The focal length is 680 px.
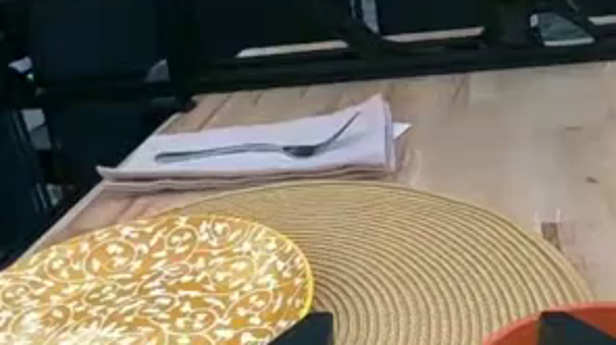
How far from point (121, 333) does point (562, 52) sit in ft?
1.75

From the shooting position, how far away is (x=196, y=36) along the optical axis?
2.595ft

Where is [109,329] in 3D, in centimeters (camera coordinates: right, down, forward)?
(-10.9, 8.7, 37.8)

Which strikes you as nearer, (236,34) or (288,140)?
(288,140)

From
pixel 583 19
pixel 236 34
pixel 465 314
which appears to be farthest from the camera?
pixel 236 34

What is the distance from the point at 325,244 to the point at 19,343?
0.18 metres

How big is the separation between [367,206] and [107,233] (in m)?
0.18

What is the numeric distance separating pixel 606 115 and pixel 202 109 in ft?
1.37

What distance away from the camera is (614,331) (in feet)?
0.58

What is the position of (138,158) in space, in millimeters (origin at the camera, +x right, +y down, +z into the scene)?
(-148, -11, 616)

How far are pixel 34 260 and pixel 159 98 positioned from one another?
37.7cm

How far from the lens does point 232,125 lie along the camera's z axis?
0.69 m

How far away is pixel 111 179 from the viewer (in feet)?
1.97

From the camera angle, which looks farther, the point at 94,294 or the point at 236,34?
the point at 236,34

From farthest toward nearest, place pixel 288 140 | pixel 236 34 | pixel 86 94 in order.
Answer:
pixel 236 34 → pixel 86 94 → pixel 288 140

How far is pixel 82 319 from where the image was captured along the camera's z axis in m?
0.39

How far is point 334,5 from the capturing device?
74.2cm

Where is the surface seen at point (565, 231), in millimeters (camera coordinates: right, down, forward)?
(159, 37, 401)

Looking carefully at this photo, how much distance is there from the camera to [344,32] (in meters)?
0.75

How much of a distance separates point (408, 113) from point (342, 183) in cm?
15.1

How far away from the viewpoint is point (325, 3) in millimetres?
738

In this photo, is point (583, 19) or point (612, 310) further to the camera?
point (583, 19)

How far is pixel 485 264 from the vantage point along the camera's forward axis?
0.38 meters
